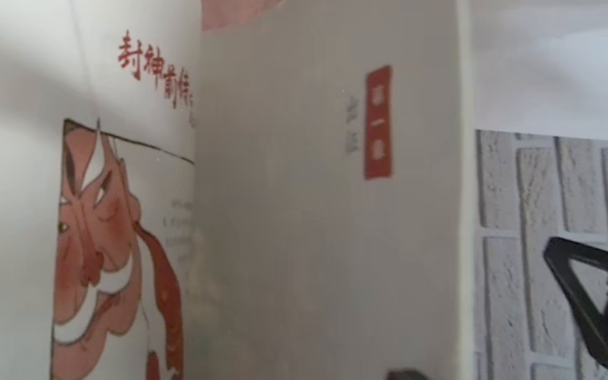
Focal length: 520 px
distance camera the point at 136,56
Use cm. 15.5
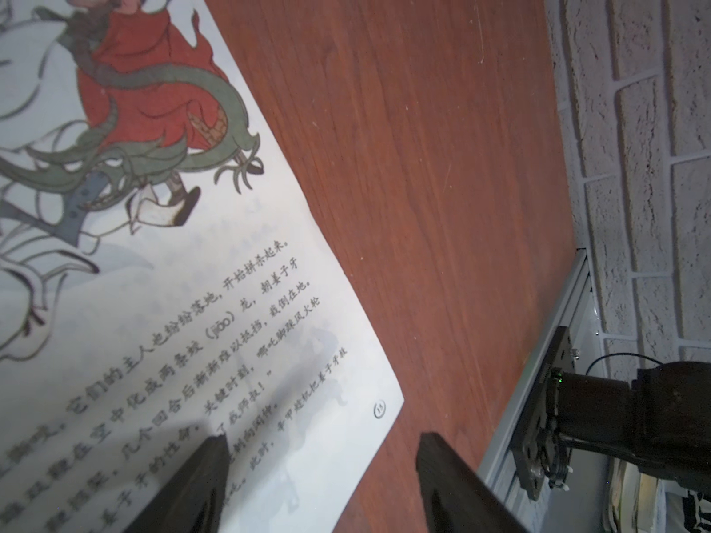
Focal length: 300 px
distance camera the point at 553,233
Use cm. 41.0
